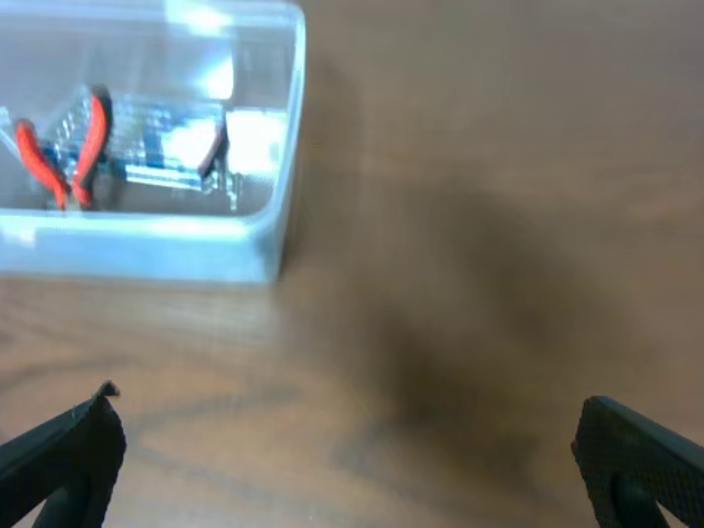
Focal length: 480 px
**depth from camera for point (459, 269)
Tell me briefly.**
Along the camera's viewing axis, point (459, 269) is 34.7 centimeters out.

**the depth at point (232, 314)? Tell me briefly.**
Point (232, 314) lies at roughly 32.5 centimeters from the camera.

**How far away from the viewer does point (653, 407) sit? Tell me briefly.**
The estimated depth of point (653, 407) from the camera is 30.5 centimeters.

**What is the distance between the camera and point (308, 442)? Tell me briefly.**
From the lens, point (308, 442) is about 28.9 centimeters away.

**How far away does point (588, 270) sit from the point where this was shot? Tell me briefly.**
The range from the camera to point (588, 270) is 34.9 centimeters.

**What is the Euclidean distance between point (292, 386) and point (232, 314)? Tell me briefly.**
Going straight from point (292, 386) to point (232, 314) covers 6.5 centimeters.

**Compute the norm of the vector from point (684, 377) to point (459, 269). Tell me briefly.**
The segment joining point (684, 377) and point (459, 269) has a length of 16.1 centimeters.

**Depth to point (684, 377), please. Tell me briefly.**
The estimated depth of point (684, 377) from the camera is 31.5 centimeters.

